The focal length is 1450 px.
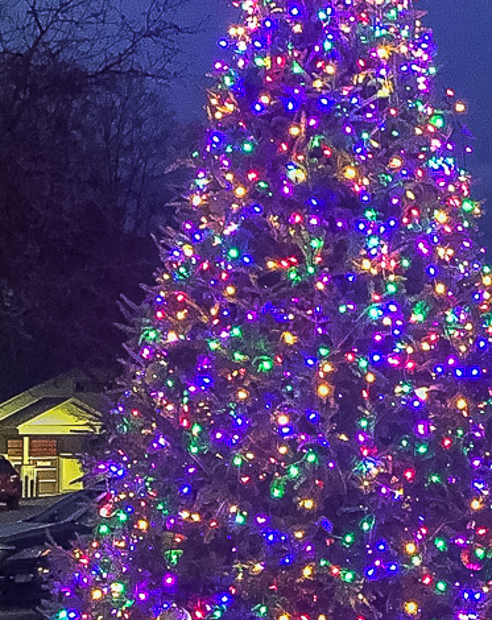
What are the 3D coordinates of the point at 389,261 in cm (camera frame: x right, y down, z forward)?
(72, -24, 725)

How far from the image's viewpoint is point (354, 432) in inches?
282

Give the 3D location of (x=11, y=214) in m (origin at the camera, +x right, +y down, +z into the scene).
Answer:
(-1.91, -0.78, 11.87)

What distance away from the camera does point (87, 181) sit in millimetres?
13553

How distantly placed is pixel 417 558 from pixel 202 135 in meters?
2.48

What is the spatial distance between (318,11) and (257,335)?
176cm

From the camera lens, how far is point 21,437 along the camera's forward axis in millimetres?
54297

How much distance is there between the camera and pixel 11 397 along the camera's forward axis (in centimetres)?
5394

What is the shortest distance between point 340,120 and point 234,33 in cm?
79

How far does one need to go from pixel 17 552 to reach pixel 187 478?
484 inches

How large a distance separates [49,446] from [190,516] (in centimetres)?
4794

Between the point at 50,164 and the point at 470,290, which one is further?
the point at 50,164

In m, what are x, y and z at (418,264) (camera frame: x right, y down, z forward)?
(0.89, -0.23, 7.40)

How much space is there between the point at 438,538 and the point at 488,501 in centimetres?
35

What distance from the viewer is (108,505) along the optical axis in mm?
7643

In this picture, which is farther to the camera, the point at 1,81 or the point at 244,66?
the point at 1,81

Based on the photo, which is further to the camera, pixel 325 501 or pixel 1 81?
pixel 1 81

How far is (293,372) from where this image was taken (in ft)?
23.4

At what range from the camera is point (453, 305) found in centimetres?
735

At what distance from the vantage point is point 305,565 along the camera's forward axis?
6.88 metres

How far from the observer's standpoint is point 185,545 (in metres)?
7.22
